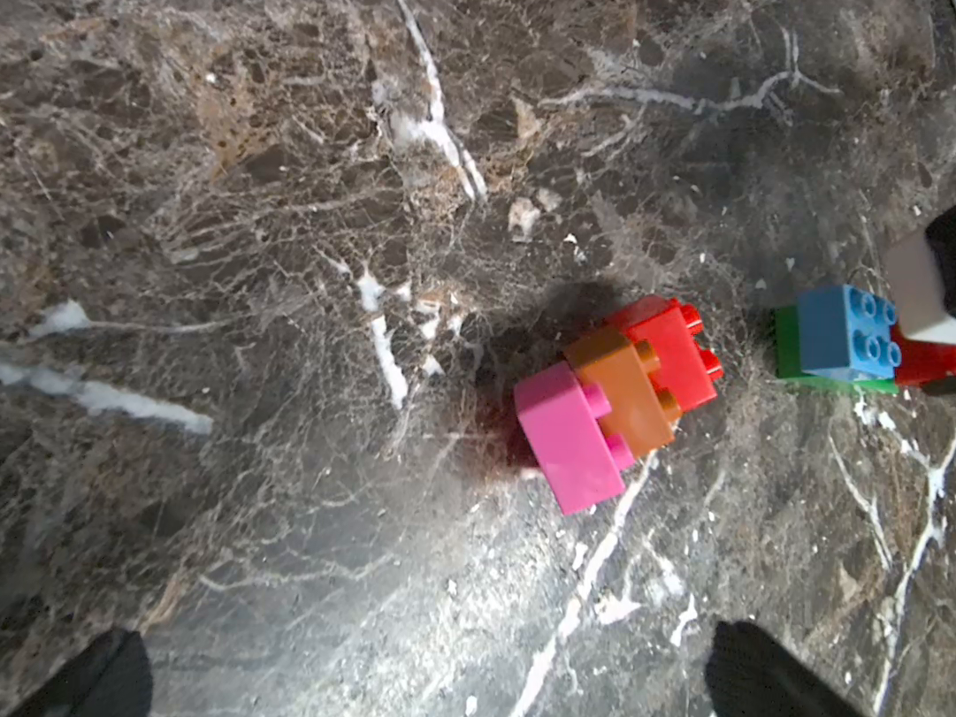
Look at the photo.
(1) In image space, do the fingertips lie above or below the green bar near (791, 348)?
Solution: below
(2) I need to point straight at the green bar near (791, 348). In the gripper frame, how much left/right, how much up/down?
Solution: right 162 millimetres, then down 42 millimetres
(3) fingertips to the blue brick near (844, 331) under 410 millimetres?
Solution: yes
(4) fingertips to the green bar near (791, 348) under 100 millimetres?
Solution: no
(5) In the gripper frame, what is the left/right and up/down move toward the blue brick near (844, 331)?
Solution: right 168 millimetres, then down 24 millimetres
